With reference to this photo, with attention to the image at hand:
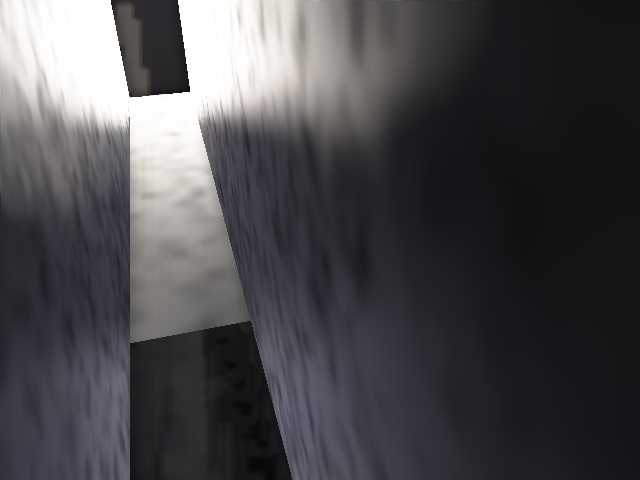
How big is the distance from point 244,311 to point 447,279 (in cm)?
84.3

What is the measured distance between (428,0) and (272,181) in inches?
13.78

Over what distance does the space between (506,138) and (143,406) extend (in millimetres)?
799

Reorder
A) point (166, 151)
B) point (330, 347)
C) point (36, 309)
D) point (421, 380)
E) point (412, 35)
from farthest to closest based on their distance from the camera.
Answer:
1. point (166, 151)
2. point (36, 309)
3. point (330, 347)
4. point (421, 380)
5. point (412, 35)

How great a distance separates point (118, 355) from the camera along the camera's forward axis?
804mm

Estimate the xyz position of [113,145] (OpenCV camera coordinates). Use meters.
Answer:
(-0.422, -0.193, 1.176)

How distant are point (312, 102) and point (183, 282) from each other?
806 millimetres

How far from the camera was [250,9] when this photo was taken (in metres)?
0.481

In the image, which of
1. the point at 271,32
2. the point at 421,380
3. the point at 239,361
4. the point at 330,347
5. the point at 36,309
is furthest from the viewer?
the point at 239,361

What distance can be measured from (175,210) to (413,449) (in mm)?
1120

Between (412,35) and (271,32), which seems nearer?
(412,35)

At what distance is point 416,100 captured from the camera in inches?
7.39

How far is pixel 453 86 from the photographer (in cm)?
16.2

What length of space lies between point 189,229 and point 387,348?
1.018 metres

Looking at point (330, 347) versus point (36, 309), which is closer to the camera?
point (330, 347)

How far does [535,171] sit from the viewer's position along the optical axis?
5.16 inches

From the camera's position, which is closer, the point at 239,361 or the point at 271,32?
the point at 271,32

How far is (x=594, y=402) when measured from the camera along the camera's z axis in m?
0.123

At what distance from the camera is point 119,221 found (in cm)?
106.9

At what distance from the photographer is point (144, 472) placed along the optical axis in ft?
2.436

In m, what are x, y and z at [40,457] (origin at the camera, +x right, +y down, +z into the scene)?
(-0.191, 0.149, 0.393)

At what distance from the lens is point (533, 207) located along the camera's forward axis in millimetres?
134

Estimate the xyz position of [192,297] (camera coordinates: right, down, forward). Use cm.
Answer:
(-23.0, 10.4, 103.7)
